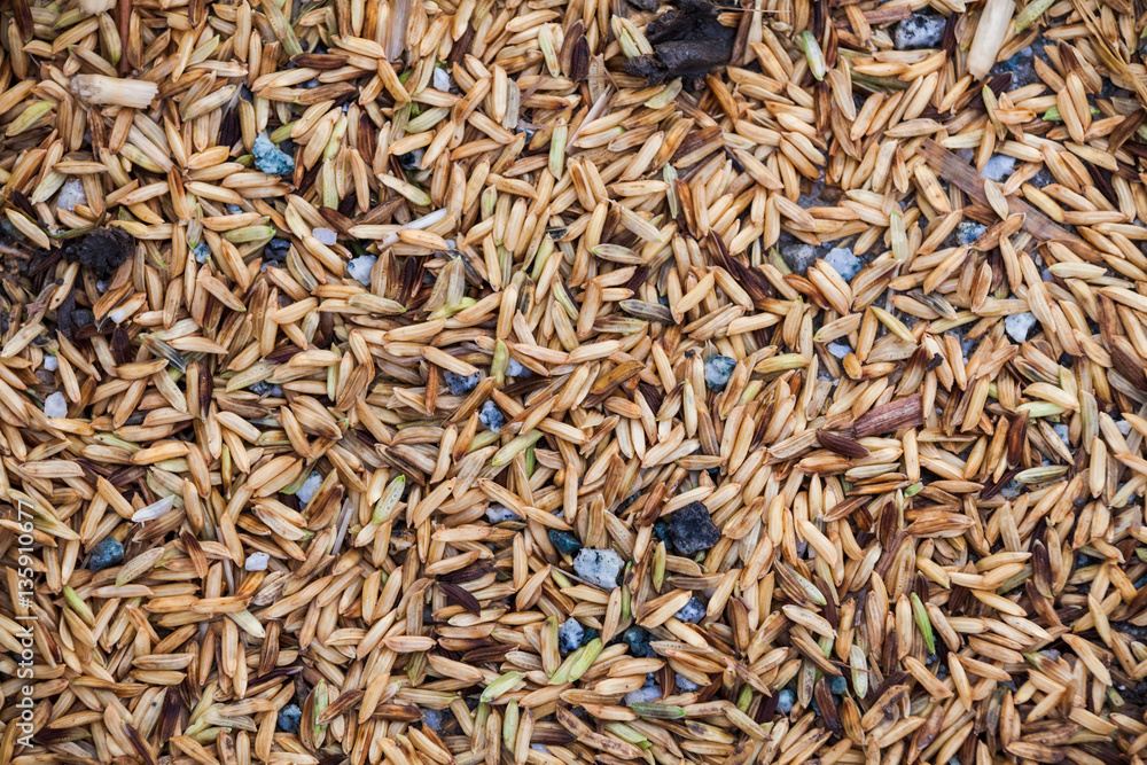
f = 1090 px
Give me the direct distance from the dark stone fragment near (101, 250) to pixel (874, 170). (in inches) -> 5.3 inches
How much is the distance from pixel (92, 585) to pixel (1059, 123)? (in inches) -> 7.4 inches
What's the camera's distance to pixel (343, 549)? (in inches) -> 7.5 inches
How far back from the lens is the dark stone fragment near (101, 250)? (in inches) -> 7.2 inches
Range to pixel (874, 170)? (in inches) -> 7.5 inches
